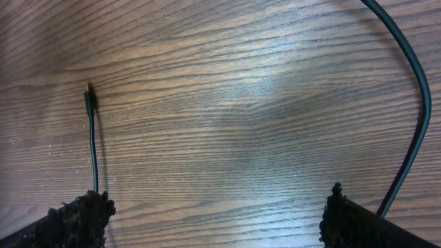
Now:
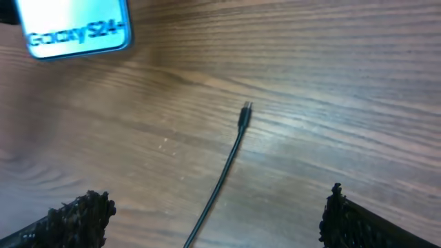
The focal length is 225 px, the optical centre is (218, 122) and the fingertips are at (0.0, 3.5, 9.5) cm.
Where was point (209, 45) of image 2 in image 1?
[35, 44]
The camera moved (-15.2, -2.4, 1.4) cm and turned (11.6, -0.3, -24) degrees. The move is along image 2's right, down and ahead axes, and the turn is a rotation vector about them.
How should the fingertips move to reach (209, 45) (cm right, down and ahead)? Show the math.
Match in image 1: (35, 44)
Lens distortion: small
With the camera's turn undone = (35, 44) rotated by (-11.6, 0.3, 24) degrees = (85, 30)
Disparity in x = 85 - 209 = -124 px
Pixels from centre = 85 - 218 = -133 px
Depth = (focal length * move right - pixels from centre * move ahead) / disparity = (225 * (-15.2) - (-133) * 1.4) / (-124) = (-3420 - (-186.2)) / (-124) = -3233.8 / (-124) = 26.1 cm
Right of the camera = (x - centre x) * depth / focal length = (209 - 218) * 26.1 / 225 = -1.0 cm
Down from the camera = (y - centre y) * depth / focal length = (45 - 122) * 26.1 / 225 = -8.9 cm
From the fingertips = (right, down, depth) - fingertips = (-1.0, -8.9, 26.1) - (0.0, 3.5, 9.5) = (-1.0, -12.4, 16.6) cm
Would the fingertips close on that exact spot? no
